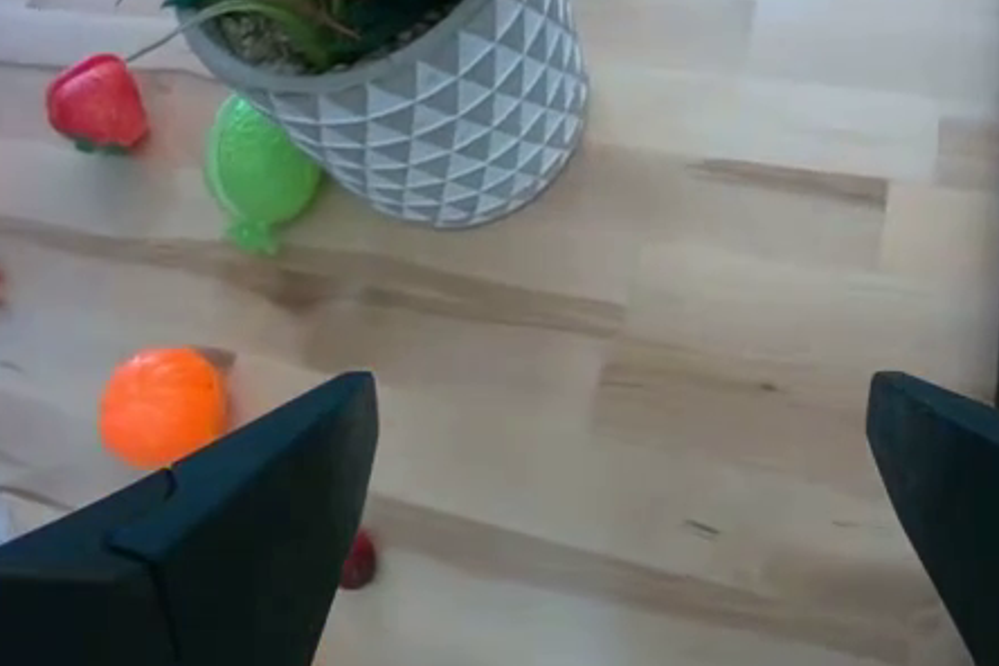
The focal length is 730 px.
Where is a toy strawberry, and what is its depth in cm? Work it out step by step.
Location: (95, 104)
Edge pixels: (80, 63), (109, 150)
Size in pixels = sqrt((109 - 80)**2 + (150 - 63)**2) = 92 px
True size ~ 4.6 cm
Depth = focal length * true size / size in pixels = 730 * 4.6 / 92 = 36.5 cm
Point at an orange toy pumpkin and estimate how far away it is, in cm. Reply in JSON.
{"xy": [165, 401], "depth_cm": 30.6}
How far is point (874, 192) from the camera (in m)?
0.314
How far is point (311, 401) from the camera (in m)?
0.091
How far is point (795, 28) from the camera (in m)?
0.348
